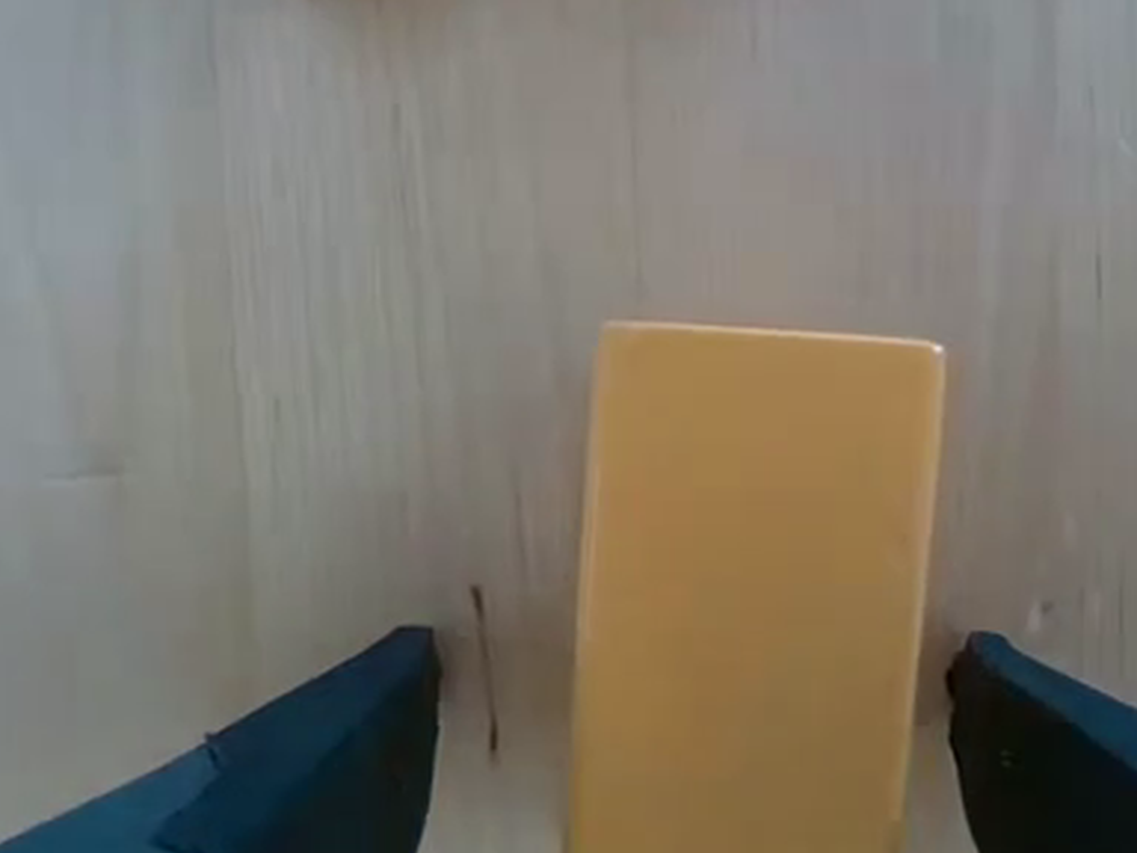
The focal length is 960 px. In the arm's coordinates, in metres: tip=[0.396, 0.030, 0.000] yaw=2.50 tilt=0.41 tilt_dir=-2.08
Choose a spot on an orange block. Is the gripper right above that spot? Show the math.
Orange block: pixel (747, 664)
Going straight down, the gripper lands at: (694, 679)
Offset right in the image ≈ 0.003 m
Offset up in the image ≈ 0.004 m
Image right, in the arm's axes = (cos(yaw), sin(yaw)) = (cos(2.50), sin(2.50)) = (-0.801, 0.598)
Image up, in the arm's axes = (-sin(yaw), cos(yaw)) = (-0.598, -0.801)
Move = offset right × image right + offset up × image up = 0.003 × (-0.801, 0.598) + 0.004 × (-0.598, -0.801) = (-0.005, -0.001) m
New position = tip + move = (0.396, 0.030) + (-0.005, -0.001) = (0.391, 0.029) m
Distance to move = √((-0.005)² + (-0.001)²) = 0.005 m
Lined up (within 0.02 m)? 0.005 < 0.02, so yes
